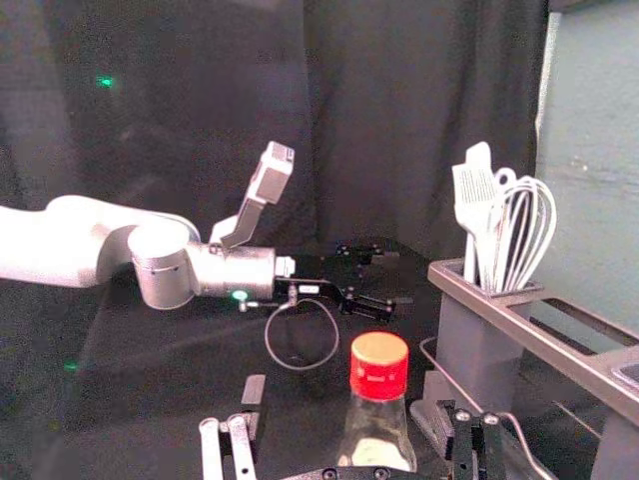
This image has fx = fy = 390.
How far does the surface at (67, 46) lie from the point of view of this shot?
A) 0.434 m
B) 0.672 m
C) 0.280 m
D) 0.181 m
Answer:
B
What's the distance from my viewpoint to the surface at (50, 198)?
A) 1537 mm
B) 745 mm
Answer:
B
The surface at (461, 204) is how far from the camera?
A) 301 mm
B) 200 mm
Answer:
A
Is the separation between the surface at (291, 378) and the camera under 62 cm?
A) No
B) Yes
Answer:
B
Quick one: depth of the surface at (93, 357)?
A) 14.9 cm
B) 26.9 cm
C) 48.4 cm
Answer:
C
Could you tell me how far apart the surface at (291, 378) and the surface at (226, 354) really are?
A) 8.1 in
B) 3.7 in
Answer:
B
